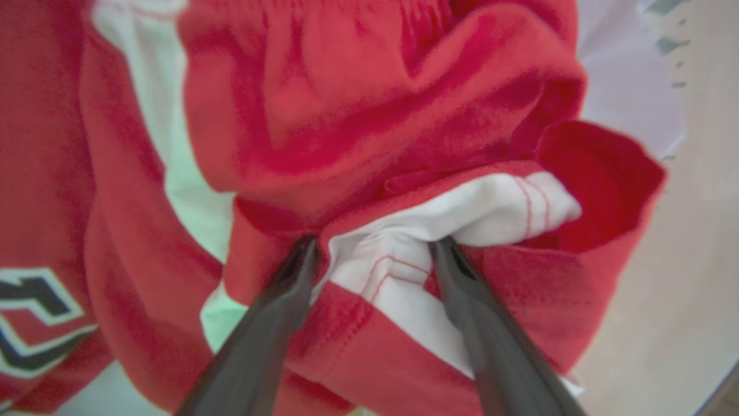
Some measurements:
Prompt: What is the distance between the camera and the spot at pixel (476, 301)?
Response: 0.075 m

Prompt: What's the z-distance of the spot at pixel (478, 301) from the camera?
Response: 0.074 m

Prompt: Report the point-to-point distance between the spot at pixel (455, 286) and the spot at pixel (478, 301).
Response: 0.008 m

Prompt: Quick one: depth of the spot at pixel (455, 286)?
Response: 0.080 m

